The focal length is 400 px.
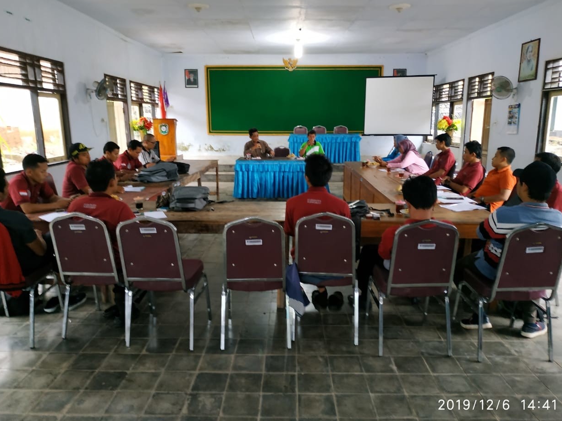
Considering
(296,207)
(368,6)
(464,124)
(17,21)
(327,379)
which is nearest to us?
(327,379)

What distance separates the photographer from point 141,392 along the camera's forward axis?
2029 mm

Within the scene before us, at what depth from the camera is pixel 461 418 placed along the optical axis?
1853 mm

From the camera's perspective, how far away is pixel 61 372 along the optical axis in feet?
7.21

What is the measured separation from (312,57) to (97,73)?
18.3 ft

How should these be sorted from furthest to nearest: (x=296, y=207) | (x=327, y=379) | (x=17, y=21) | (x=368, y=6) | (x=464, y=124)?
(x=464, y=124)
(x=368, y=6)
(x=17, y=21)
(x=296, y=207)
(x=327, y=379)

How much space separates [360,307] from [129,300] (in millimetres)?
1576

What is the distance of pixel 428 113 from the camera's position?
8719 millimetres

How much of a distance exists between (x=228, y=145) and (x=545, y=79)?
743cm

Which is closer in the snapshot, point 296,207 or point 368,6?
point 296,207

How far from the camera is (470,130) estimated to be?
8.03 meters

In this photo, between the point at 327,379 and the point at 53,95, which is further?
the point at 53,95

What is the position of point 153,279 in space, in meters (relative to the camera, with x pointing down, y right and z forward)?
(0.40, -0.74, 2.35)

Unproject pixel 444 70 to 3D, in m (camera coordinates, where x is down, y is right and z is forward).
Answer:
(-3.22, 3.75, 9.18)

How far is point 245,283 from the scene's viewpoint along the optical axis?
2.37 meters

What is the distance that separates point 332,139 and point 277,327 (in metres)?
7.10

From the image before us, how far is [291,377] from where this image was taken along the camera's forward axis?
7.03 ft

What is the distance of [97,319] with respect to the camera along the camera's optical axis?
2.78 meters

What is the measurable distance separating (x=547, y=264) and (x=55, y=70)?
19.7 ft

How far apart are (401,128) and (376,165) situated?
3.38 metres

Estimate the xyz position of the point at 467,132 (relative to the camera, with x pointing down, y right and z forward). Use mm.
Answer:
(-1562, 3736, 8017)

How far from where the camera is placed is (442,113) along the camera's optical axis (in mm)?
9475

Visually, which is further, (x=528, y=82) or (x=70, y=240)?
(x=528, y=82)
